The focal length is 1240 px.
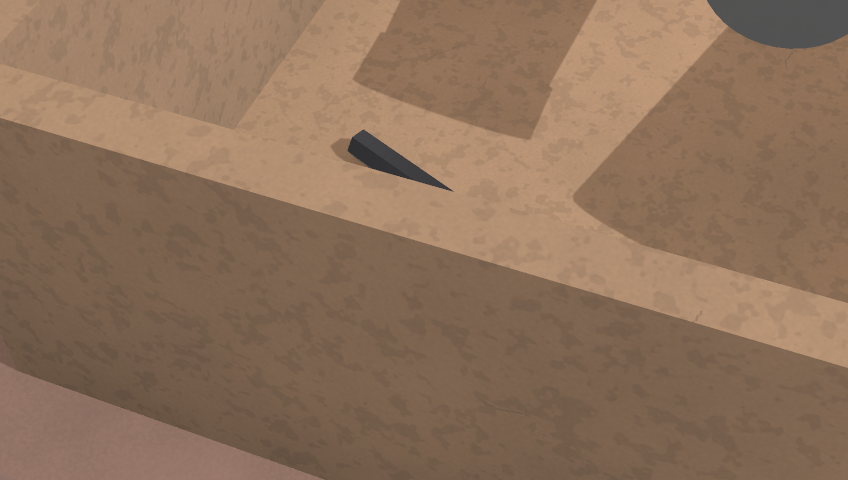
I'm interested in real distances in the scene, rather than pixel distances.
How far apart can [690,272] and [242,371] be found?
8.3 cm

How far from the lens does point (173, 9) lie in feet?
0.79

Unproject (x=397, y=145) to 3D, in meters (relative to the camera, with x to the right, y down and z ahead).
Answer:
(-0.006, -0.021, 0.279)

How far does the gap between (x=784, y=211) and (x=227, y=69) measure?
12.4 centimetres

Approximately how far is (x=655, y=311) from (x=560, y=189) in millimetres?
114

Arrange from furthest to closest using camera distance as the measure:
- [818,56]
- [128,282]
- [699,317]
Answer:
[818,56]
[128,282]
[699,317]

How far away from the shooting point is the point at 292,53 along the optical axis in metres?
0.30

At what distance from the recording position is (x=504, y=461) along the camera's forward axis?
198mm

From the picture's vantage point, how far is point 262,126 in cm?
28.3

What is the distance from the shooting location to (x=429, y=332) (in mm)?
179

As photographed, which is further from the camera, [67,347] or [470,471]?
[67,347]

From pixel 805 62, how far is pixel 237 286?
0.17 m

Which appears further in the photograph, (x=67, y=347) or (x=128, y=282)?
(x=67, y=347)

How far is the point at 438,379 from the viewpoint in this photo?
0.615ft

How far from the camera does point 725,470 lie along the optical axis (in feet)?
0.58

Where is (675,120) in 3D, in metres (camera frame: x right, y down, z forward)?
(0.058, -0.027, 0.283)

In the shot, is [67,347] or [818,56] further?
[818,56]

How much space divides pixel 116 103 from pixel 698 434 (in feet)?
0.32

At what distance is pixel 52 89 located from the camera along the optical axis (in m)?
0.18

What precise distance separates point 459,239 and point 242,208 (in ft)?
0.11

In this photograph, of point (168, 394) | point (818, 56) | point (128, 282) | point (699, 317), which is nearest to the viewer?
point (699, 317)

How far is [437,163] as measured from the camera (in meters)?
0.28

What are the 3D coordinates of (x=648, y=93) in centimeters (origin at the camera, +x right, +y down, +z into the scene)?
(5.2, -3.4, 28.9)
